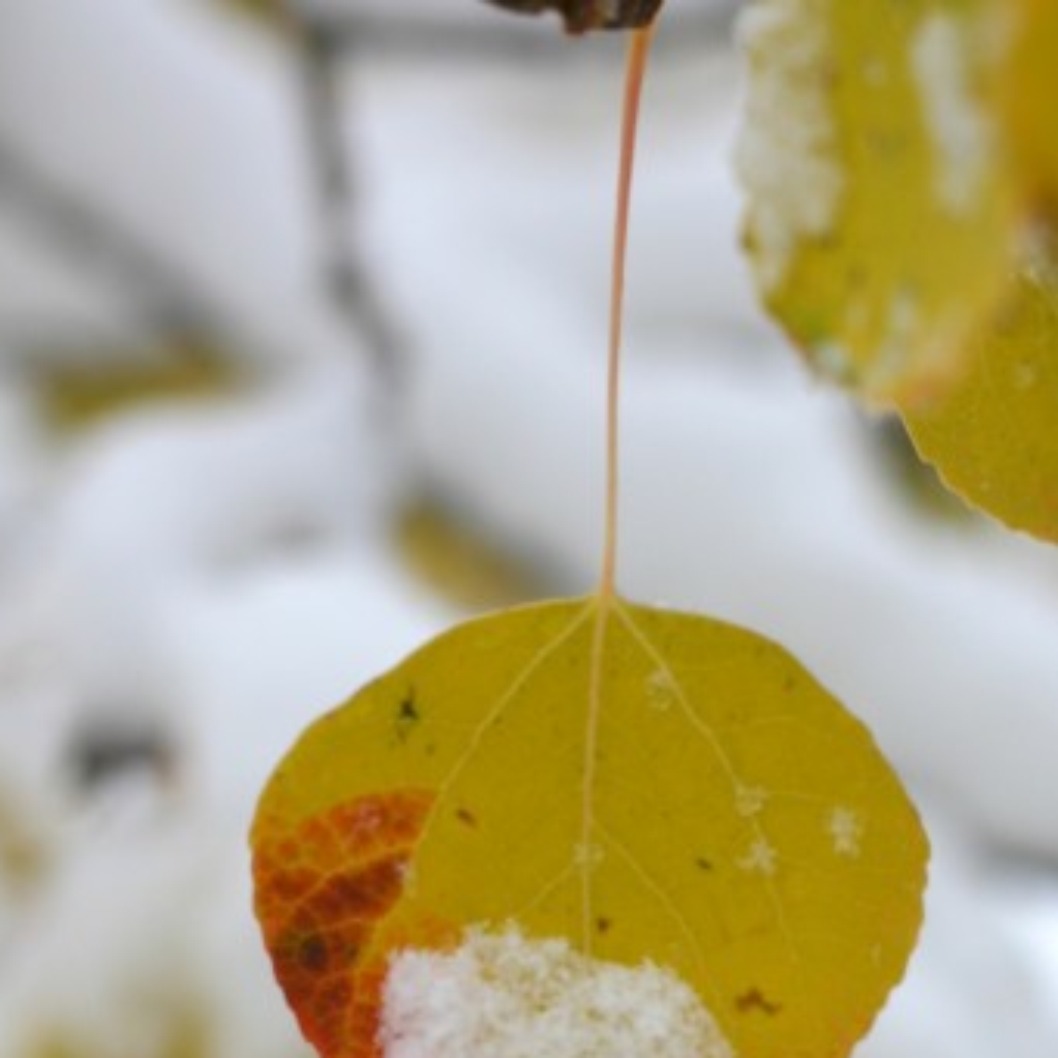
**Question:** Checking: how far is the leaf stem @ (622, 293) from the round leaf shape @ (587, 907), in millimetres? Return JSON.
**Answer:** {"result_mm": 45}

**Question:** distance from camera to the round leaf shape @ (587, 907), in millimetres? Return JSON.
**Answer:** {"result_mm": 245}

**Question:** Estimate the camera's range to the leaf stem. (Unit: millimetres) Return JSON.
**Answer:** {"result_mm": 243}

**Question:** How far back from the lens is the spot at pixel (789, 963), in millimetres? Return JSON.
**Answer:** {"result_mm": 245}

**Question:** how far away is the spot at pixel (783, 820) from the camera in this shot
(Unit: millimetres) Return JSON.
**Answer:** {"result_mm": 246}

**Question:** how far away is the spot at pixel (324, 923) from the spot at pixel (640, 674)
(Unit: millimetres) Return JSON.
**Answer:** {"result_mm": 30}

